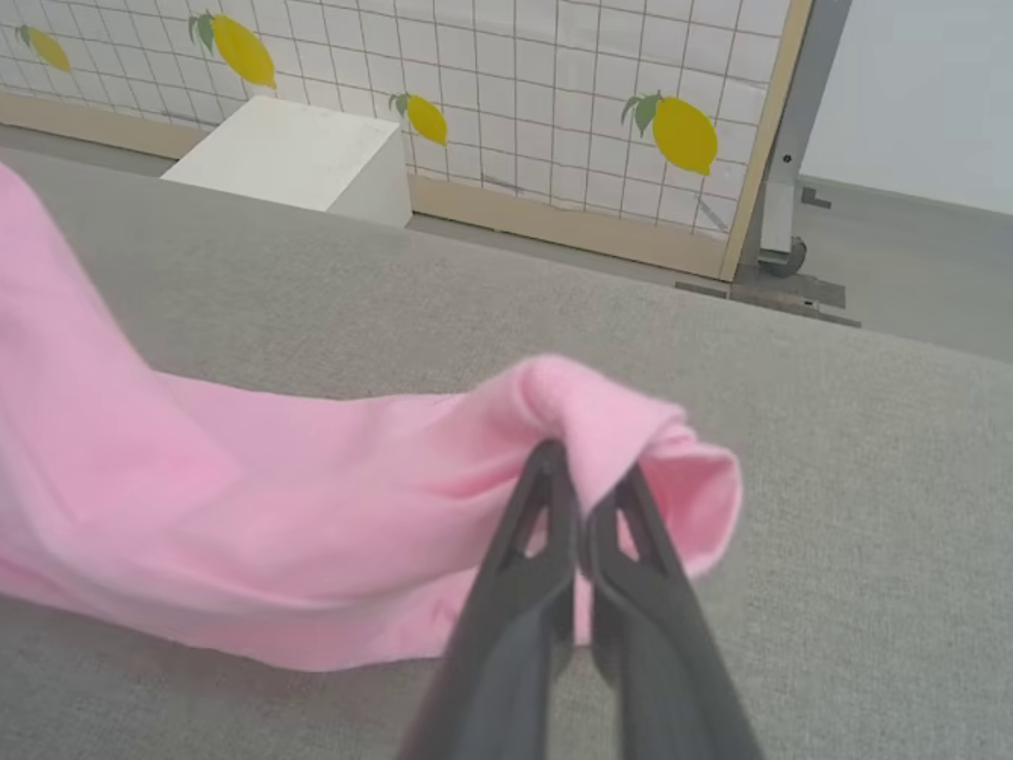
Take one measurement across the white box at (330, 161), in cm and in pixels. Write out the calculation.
True size ≈ 25.5 cm
Edges: (206, 136), (406, 177)
Size in the image = sqrt((406 - 206)^2 + (177 - 136)^2) = 204 px
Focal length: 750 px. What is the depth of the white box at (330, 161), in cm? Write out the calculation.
Distance from the camera = focal length * true size / size in the image = 750 * 25.5 / 204 = 93.8 cm
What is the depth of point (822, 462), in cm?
37.8
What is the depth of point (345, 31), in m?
0.908
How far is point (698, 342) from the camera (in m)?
0.438
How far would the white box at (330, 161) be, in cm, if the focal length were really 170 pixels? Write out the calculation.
Distance from the camera = focal length * true size / size in the image = 170 * 25.5 / 204 = 21.2 cm
